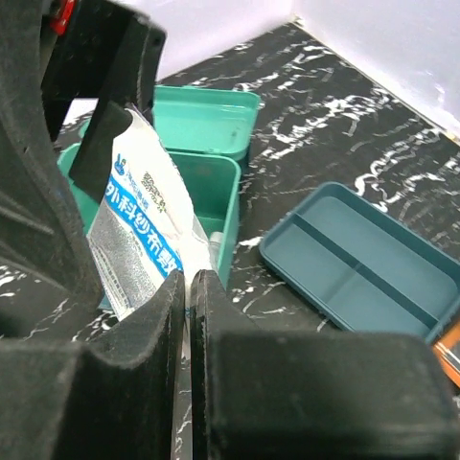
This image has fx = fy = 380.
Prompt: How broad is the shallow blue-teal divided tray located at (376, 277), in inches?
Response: The estimated width of the shallow blue-teal divided tray located at (376, 277) is 8.5 inches.

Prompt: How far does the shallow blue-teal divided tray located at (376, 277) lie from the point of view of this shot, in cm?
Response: The camera sees the shallow blue-teal divided tray located at (376, 277) at a depth of 44.8 centimeters.

